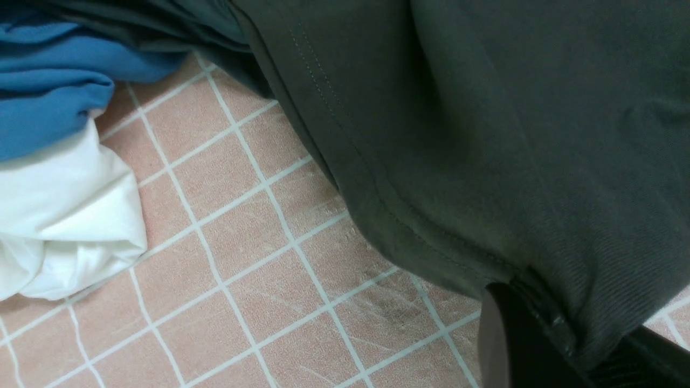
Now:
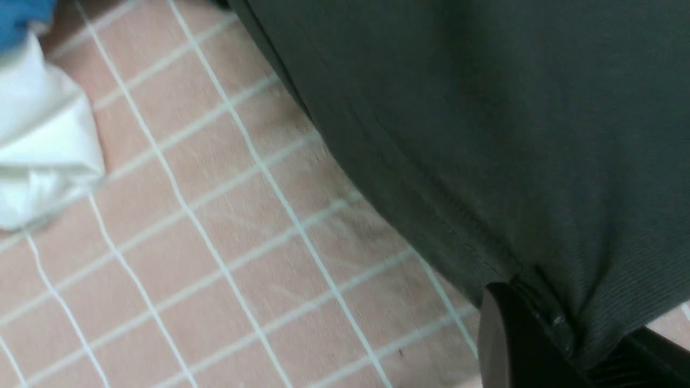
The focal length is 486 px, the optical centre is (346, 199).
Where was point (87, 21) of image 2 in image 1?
[138, 107]
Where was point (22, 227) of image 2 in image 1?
[66, 299]
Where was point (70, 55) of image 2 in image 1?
[120, 137]
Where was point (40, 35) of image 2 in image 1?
[96, 120]
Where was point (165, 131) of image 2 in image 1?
[205, 209]
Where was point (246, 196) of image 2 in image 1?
[278, 273]
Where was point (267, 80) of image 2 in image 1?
[302, 161]
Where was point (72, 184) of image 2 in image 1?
[115, 259]
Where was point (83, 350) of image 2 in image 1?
out of view
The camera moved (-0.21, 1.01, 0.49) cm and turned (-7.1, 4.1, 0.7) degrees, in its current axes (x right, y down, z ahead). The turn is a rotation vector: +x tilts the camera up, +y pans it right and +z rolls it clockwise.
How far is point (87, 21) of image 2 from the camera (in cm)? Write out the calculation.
Match in image 1: (138, 107)
Lens distortion: small
Without the rotation = (138, 107) rotated by (7.1, -4.1, -0.7) degrees = (86, 41)
Shift in y = 41 − 21 = 20 px
Pixels from centre = 41 − 199 = -158 px
Depth = (focal length × move down − pixels from centre × move ahead) ÷ shift = (486 × 1.01 − (-158) × 0.49) ÷ 20 = (490.86 − (-77.42)) ÷ 20 = 568.28 ÷ 20 = 28.4 cm
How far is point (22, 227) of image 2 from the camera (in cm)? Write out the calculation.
Match in image 1: (66, 299)
Lens distortion: small
Without the rotation = (66, 299) rotated by (7.1, -4.1, -0.7) degrees = (24, 244)
Shift in y = 244 − 227 = 17 px
Pixels from centre = 244 − 199 = 45 px
Depth = (focal length × move down − pixels from centre × move ahead) ÷ shift = (486 × 1.01 − 45 × 0.49) ÷ 17 = (490.86 − 22.05) ÷ 17 = 468.81 ÷ 17 = 27.6 cm
